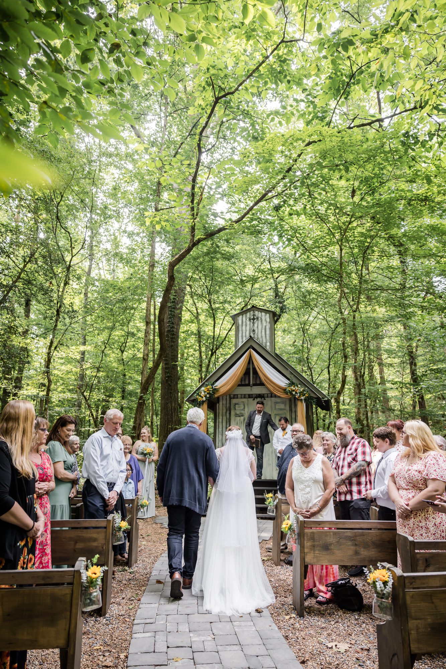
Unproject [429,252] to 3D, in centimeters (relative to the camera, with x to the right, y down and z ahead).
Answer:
(569, -226, 1139)

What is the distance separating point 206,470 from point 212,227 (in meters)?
8.48

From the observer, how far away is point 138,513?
9.55 meters

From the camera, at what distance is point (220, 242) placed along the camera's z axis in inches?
622

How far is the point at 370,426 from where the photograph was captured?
542 inches

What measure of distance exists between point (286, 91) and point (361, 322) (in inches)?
308

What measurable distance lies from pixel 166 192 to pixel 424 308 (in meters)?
7.98

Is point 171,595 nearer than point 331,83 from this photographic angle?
Yes

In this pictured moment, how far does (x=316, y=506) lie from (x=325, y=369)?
1489 cm

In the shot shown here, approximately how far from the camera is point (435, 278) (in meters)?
12.0

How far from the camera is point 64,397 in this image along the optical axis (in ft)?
50.6

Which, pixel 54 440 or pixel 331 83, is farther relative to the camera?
pixel 331 83

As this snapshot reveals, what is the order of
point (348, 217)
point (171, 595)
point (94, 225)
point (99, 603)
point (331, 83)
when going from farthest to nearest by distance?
point (94, 225) > point (348, 217) > point (331, 83) > point (171, 595) > point (99, 603)

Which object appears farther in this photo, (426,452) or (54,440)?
(54,440)

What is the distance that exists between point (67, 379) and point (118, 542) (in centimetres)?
1298

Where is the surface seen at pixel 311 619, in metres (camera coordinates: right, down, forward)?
(0.91, 2.95, 4.27)

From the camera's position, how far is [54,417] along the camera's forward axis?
18.4m

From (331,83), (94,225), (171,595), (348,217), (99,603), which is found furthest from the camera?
(94,225)

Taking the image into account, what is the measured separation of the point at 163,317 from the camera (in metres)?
9.86

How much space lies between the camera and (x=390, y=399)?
15.6 metres

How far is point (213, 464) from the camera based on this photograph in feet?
17.3

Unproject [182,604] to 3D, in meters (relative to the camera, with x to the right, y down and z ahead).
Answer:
(-0.45, 2.96, 4.53)

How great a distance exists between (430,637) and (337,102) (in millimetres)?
8138
